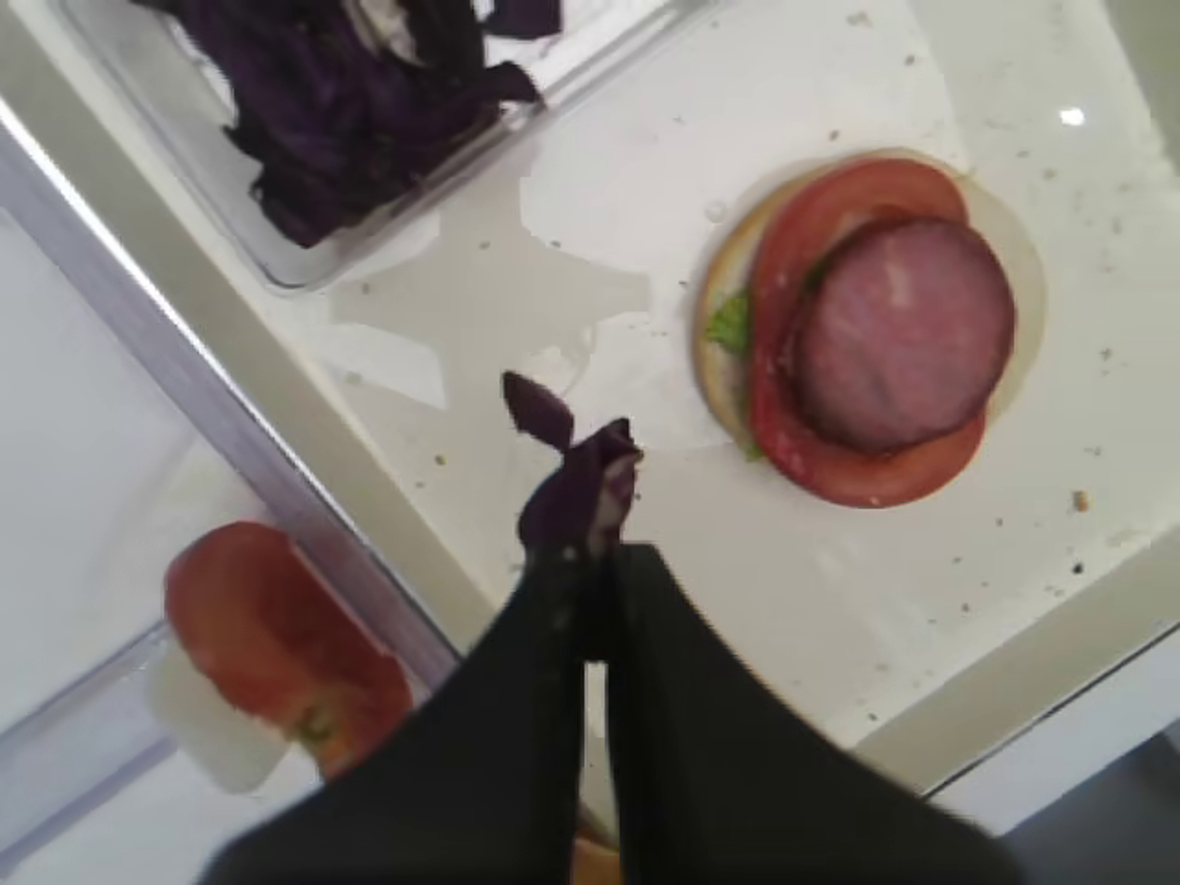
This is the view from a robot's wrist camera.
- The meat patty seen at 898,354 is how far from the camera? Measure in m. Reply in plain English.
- 0.227 m or so.
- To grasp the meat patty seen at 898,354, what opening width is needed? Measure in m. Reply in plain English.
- roughly 0.053 m
